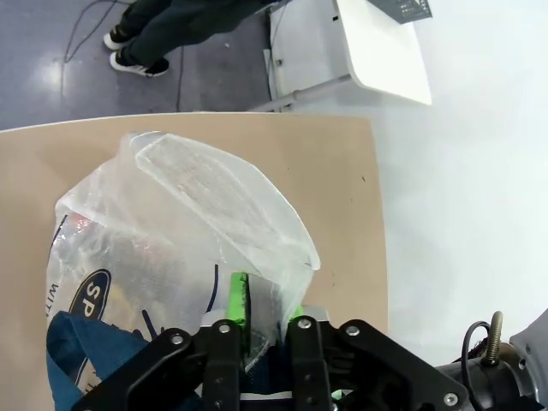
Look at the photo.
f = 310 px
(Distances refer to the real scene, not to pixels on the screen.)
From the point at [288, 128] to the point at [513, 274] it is 96.0 cm.
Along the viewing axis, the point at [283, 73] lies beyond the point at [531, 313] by 85.8 cm.
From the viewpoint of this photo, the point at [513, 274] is 84.7 cm away.
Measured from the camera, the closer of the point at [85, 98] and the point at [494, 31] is the point at [494, 31].
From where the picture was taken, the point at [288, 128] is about 51.1 cm away.
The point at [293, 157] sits 51.8 cm from the camera.
